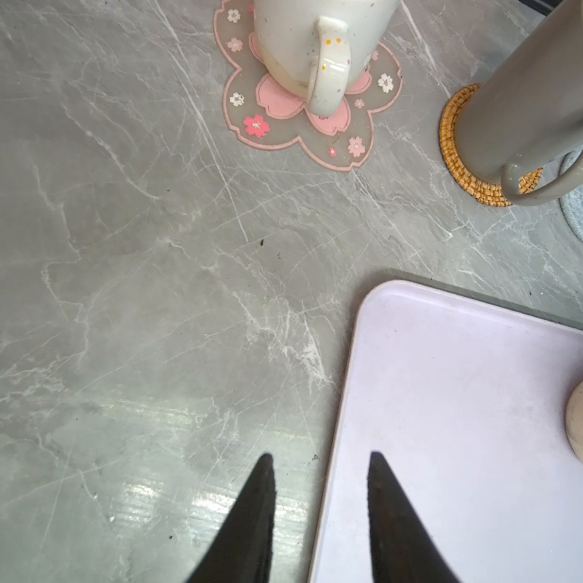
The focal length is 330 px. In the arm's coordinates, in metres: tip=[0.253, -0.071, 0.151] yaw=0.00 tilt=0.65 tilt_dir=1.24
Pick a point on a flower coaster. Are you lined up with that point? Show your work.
Flower coaster: at (266, 114)
Spot straight below the gripper: (269, 394)
Error right in the image ≈ -0.005 m
Error up in the image ≈ 0.196 m
Image right, in the arm's axes = (cos(yaw), sin(yaw)) = (cos(0.00), sin(0.00)) = (1.000, 0.000)
Image up, in the arm's axes = (-sin(yaw), cos(yaw)) = (0.000, 1.000)
Move = error right * image right + error up * image up = -0.005 * (1.000, 0.000) + 0.196 * (0.000, 1.000) = (-0.005, 0.196) m
Target = tip + move = (0.253, -0.071) + (-0.005, 0.196) = (0.248, 0.125) m
Length of the move = sqrt((-0.005)^2 + 0.196^2) = 0.196 m
Lined up (within 0.02 m)? 0.196 >= 0.02, so no
